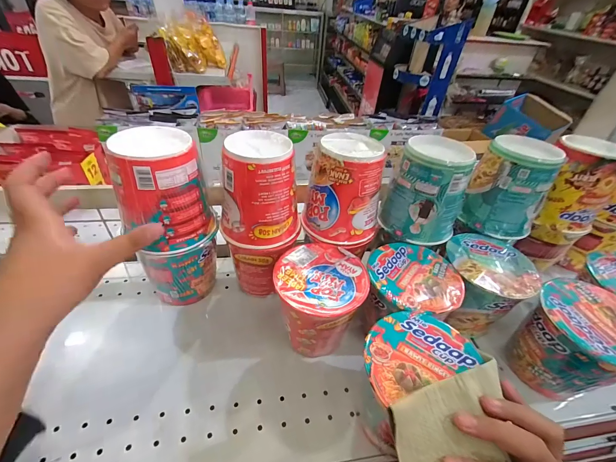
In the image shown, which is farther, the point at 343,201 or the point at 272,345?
the point at 272,345

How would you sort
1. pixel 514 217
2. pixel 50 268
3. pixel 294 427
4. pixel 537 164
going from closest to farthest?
pixel 50 268 < pixel 294 427 < pixel 537 164 < pixel 514 217

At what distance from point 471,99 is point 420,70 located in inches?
18.02

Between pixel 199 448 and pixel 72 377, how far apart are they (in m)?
0.163

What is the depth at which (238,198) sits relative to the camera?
1.025ft

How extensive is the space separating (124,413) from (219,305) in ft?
0.503

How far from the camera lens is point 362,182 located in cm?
31.9

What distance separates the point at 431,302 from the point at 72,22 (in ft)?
5.129

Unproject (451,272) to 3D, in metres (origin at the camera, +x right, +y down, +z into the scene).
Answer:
(0.171, 0.050, 0.339)

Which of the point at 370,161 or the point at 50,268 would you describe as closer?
the point at 50,268

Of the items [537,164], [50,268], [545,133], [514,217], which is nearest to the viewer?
[50,268]

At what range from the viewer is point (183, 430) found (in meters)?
0.290

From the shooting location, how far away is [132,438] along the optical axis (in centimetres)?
28.1

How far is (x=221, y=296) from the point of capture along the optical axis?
419 mm

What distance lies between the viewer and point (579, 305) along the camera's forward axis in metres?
0.312

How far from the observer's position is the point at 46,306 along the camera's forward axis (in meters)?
0.198

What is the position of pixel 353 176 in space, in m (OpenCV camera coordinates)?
(0.050, -0.060, 0.314)

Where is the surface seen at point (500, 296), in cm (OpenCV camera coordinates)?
(21.7, 7.3, 32.2)

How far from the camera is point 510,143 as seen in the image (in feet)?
1.151

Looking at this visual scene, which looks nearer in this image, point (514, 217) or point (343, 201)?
point (343, 201)

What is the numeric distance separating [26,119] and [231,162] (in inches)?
91.39

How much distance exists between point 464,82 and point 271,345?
2538 millimetres

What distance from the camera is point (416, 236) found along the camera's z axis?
36.8 centimetres
